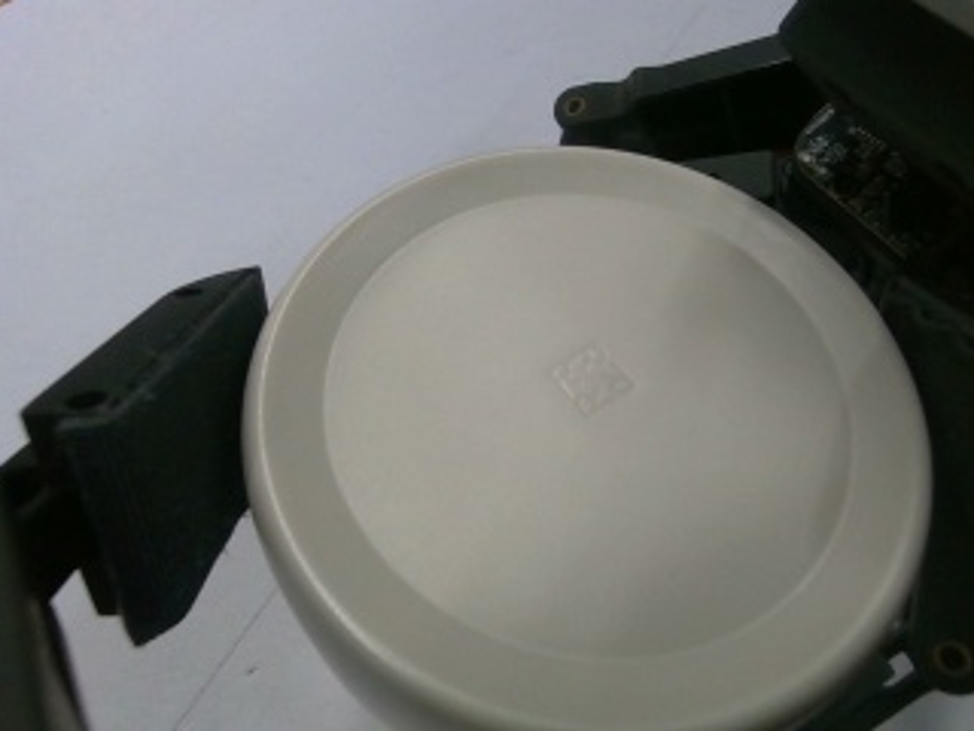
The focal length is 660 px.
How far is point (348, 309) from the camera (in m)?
0.078
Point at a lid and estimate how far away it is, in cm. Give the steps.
Pixel: (585, 437)
Edge pixels: (248, 434), (923, 444)
Size in pixels = sqrt((923 - 248)^2 + (444 - 434)^2) = 675 px
Actual size ≈ 7.2 cm
Distance = focal length * actual size / size in pixels = 660 * 7.2 / 675 = 7.0 cm
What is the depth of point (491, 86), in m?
0.325
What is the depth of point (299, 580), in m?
0.061
